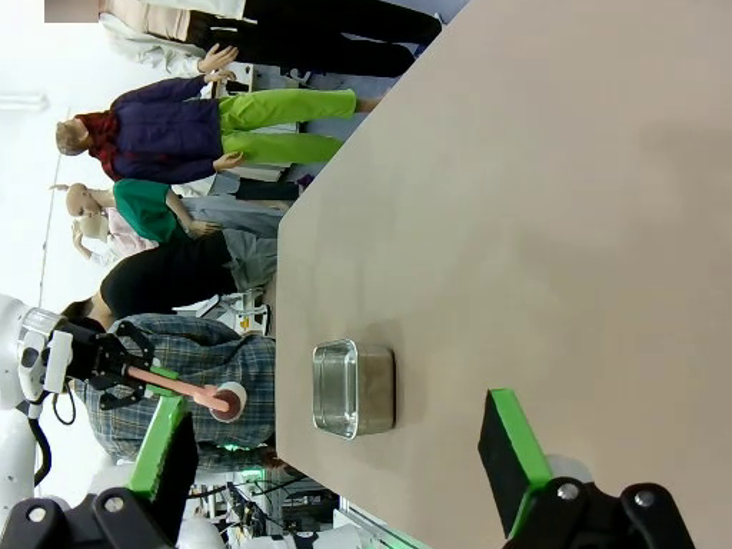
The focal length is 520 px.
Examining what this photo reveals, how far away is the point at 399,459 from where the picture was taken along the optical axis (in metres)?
0.61

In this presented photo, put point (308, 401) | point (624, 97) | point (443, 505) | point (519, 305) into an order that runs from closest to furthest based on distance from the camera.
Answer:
point (624, 97) → point (519, 305) → point (443, 505) → point (308, 401)

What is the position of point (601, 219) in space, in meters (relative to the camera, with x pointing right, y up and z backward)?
(0.172, 0.040, -0.352)

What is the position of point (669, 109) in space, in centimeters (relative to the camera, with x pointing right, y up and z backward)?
(20.2, 10.9, -29.1)

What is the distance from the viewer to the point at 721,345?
251 millimetres

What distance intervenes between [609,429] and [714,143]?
0.664 ft

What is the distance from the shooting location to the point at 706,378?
258 millimetres

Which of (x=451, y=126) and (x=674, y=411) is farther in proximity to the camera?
(x=451, y=126)

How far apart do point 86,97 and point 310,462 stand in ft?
17.14

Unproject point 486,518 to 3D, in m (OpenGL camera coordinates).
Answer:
(0.114, -0.226, -0.439)

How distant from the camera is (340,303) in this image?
841 millimetres

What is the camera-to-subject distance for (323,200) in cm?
96.8

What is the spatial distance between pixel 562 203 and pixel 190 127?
8.103 feet

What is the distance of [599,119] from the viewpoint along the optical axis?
0.35m

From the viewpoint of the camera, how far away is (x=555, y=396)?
38.2 centimetres

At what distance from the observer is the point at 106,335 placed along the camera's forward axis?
2.078 ft

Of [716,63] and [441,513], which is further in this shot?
[441,513]

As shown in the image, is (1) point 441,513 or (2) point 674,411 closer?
(2) point 674,411

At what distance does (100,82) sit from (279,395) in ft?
16.47

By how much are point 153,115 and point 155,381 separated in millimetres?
2156

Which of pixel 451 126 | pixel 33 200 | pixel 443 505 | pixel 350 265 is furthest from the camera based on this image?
pixel 33 200

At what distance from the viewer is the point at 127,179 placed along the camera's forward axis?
2417mm

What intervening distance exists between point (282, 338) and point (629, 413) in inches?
37.72
